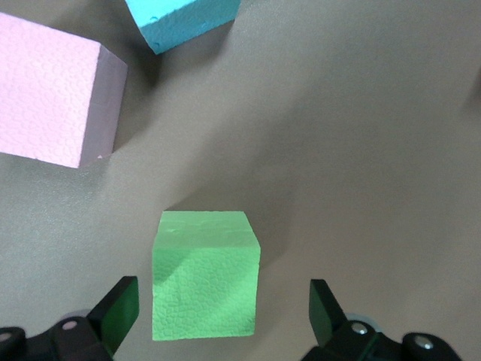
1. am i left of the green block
No
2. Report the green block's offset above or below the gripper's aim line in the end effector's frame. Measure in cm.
1.4 centimeters up
